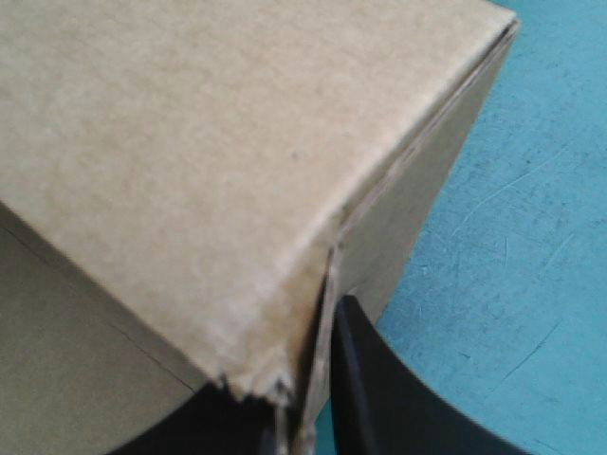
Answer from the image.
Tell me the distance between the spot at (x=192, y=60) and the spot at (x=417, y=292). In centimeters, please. 19.3 cm
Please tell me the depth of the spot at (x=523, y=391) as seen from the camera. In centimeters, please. 23.4 cm
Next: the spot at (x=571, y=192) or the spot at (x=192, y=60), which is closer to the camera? the spot at (x=192, y=60)
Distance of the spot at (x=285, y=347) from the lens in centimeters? 8.1 cm
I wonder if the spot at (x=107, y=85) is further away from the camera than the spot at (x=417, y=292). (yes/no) no
